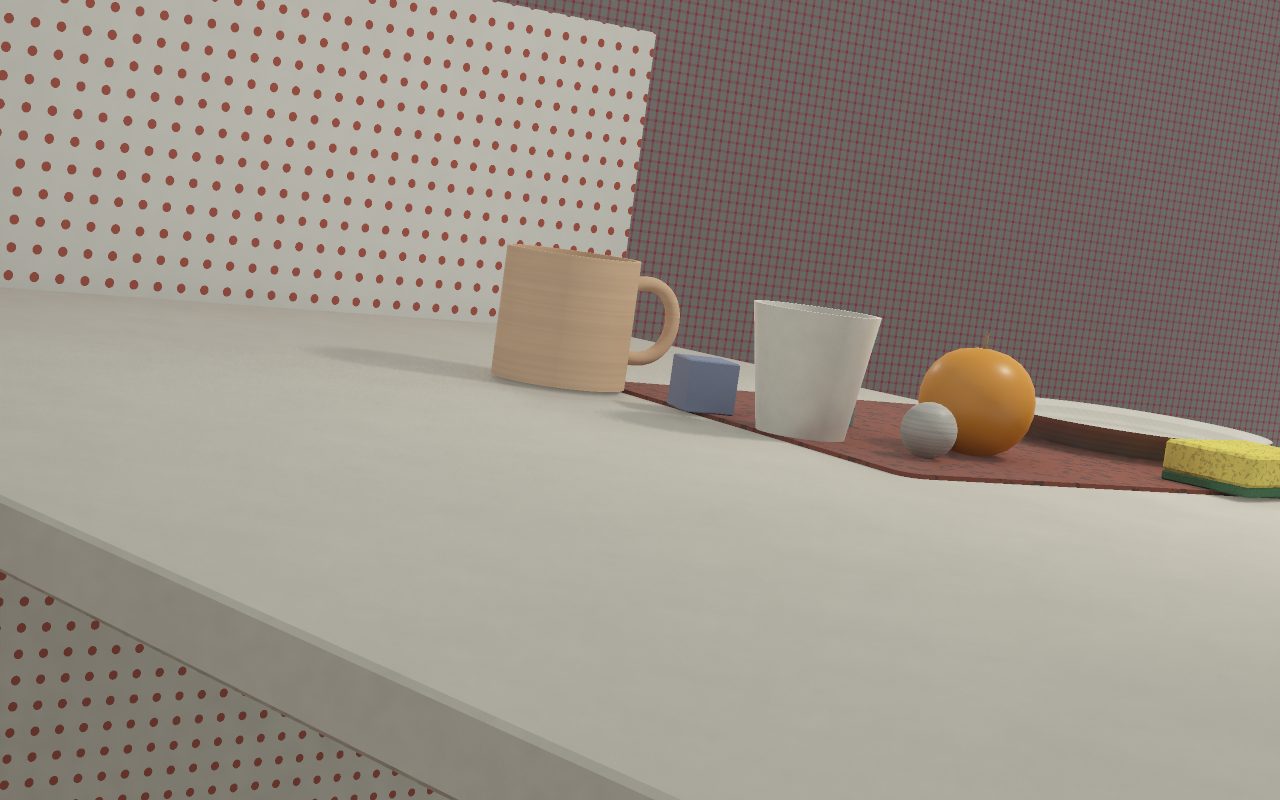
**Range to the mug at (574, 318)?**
around 1.42 m

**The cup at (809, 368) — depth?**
around 1.31 m

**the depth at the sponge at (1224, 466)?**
around 1.34 m

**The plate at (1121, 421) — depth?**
around 1.62 m

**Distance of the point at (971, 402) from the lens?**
around 1.33 m

